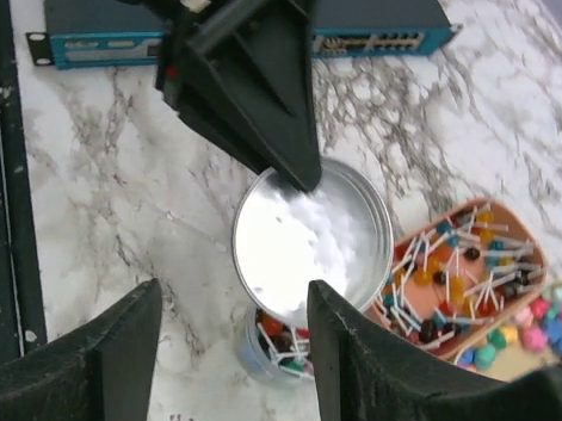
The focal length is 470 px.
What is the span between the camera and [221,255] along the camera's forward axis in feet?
1.365

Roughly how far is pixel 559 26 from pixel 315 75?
411 millimetres

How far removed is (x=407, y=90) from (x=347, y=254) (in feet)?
1.259

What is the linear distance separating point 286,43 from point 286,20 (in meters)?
0.012

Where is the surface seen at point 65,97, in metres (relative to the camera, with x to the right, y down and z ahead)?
(-0.210, -0.110, 0.445)

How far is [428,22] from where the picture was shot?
56.0 centimetres

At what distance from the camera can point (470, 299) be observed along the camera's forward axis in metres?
0.443

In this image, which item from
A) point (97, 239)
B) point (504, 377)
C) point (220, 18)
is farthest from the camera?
point (504, 377)

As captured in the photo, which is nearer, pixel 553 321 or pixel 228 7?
pixel 228 7

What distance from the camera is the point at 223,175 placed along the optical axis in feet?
1.484

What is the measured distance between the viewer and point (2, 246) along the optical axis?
1.213 ft

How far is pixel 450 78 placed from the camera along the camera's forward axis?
0.596m

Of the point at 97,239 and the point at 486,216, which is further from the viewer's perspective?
the point at 486,216

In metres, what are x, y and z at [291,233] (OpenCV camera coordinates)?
(0.005, 0.011, 0.228)

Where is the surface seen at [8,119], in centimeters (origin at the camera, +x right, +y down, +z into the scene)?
(-25.3, -8.5, 42.0)

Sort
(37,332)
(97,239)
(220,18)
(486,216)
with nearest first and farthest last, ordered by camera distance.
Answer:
(220,18)
(37,332)
(97,239)
(486,216)

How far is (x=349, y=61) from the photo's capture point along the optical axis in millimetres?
564

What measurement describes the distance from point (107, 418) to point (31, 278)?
32.2 cm

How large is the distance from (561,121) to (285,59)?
52.3 centimetres

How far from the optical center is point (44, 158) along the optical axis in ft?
1.353

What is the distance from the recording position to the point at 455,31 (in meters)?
0.580

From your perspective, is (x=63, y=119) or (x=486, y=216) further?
(x=486, y=216)

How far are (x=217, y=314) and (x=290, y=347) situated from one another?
7.2 cm
